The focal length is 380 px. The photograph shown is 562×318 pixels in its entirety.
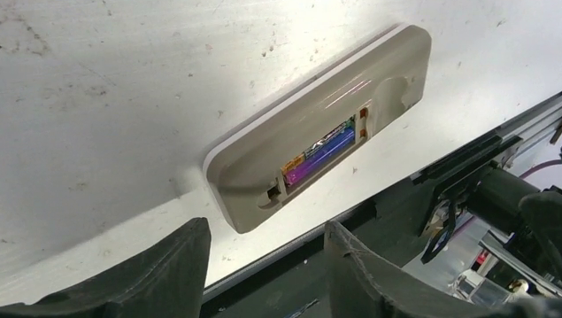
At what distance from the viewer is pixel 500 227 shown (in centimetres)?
41.5

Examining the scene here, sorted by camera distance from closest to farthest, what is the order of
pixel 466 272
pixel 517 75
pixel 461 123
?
1. pixel 461 123
2. pixel 517 75
3. pixel 466 272

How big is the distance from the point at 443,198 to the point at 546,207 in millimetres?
284

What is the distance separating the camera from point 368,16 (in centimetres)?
18.2

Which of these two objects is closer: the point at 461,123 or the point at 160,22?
the point at 160,22

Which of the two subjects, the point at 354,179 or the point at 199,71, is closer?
the point at 199,71

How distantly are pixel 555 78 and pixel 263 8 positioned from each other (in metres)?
0.46

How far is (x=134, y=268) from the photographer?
91 millimetres

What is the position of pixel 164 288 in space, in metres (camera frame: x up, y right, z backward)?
(-0.031, -0.028, -0.089)

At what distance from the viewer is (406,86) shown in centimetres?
19.5

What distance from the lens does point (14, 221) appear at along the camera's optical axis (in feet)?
0.39

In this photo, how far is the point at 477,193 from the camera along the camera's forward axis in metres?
0.43

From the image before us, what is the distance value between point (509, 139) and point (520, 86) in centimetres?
10.0

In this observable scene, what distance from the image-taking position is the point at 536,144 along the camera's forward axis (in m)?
0.59

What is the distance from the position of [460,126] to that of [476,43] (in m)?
0.09

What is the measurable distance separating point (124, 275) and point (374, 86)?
0.442ft

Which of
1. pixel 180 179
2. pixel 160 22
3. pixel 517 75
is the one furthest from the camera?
pixel 517 75

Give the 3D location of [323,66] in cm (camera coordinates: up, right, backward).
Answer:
(4.2, 2.0, -17.9)

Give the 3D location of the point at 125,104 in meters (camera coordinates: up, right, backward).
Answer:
(0.017, -0.051, -0.126)

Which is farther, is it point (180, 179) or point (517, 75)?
point (517, 75)

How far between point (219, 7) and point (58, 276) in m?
0.12

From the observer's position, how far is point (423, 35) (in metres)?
0.19

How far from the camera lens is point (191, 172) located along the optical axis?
16.0 centimetres
